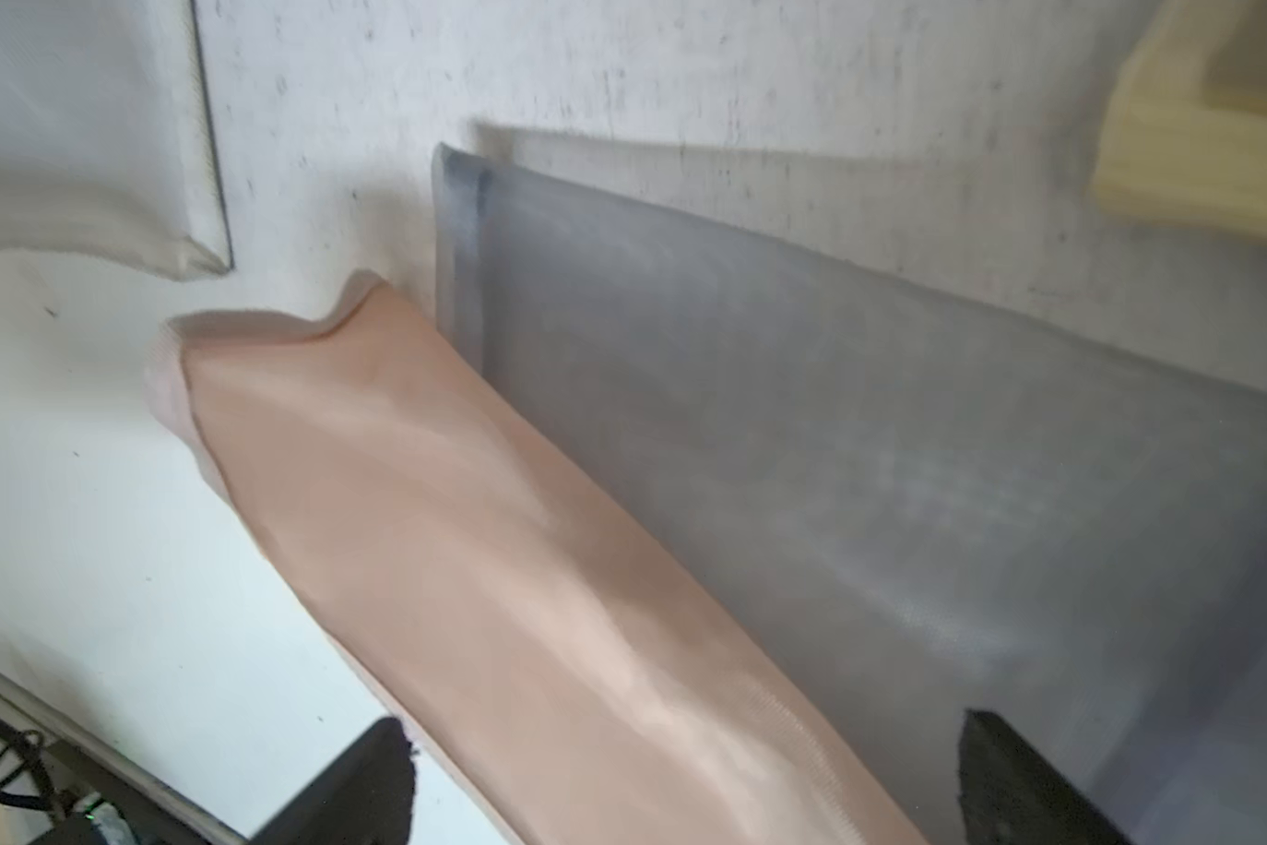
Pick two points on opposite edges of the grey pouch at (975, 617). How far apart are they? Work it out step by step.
Physical size ≈ 10.0 cm
Edge pixels: (918, 824), (1055, 330)
Apparent size = √((1055 − 918)² + (824 − 330)²) = 513 px
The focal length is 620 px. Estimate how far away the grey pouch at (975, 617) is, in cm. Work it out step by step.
Distance from the camera = focal length × physical size / apparent size = 620 × 10.0 / 513 = 12.1 cm
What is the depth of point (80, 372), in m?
0.279
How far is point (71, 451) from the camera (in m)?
0.307
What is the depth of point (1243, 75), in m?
0.083
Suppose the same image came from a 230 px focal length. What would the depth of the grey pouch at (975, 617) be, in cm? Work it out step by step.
Distance from the camera = focal length × physical size / apparent size = 230 × 10.0 / 513 = 4.5 cm
